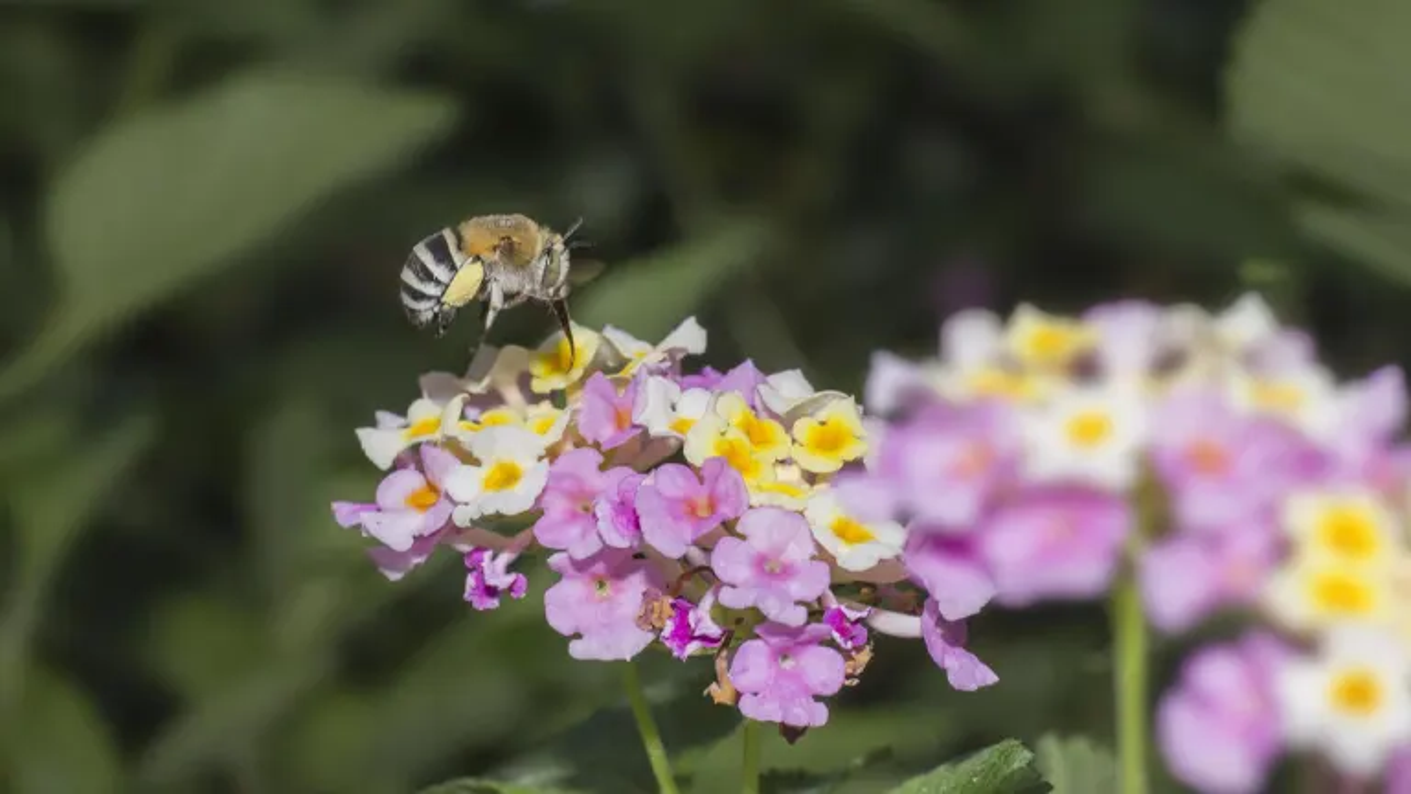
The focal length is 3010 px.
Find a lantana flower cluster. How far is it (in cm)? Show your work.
Pixel: (658, 513)
Endpoints: (377, 414), (994, 679)
Size in the image = sqrt((994 - 377)^2 + (679 - 414)^2) = 672 px
Actual size: about 4.0 cm
Depth = focal length * actual size / size in the image = 3010 * 4.0 / 672 = 17.9 cm
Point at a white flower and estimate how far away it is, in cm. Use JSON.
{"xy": [1329, 594], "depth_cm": 16.4}
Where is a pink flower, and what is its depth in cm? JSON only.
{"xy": [1224, 460], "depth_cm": 16.6}
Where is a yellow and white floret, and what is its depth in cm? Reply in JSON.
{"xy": [498, 475], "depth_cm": 18.4}
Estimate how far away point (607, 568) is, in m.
0.18
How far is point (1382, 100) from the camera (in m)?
0.24
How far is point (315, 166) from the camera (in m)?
0.28
